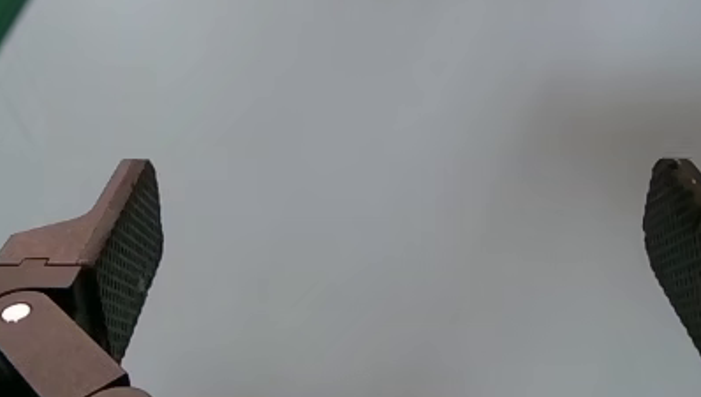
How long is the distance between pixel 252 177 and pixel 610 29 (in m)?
0.30

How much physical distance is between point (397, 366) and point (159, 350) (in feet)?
0.49

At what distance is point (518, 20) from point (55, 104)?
1.150 ft

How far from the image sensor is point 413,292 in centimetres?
50.7

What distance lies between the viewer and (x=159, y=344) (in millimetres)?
484

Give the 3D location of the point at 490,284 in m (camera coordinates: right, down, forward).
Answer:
(0.092, 0.056, 0.513)

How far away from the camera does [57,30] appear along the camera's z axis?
1.827 ft

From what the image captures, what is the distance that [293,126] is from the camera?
0.54 metres

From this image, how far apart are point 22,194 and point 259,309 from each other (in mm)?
178

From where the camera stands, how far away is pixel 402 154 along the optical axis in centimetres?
54.2

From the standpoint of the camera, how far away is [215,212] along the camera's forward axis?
20.35 inches

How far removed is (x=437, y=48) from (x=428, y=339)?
0.22m

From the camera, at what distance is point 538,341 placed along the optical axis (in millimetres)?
501

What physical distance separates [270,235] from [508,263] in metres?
0.16

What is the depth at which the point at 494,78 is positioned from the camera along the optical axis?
22.38 inches

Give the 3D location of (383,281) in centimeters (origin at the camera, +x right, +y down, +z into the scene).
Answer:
(2.1, 5.3, 50.8)

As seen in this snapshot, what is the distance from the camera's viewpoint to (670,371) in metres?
0.50

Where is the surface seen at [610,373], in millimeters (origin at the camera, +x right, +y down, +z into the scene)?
(164, 109, 494)
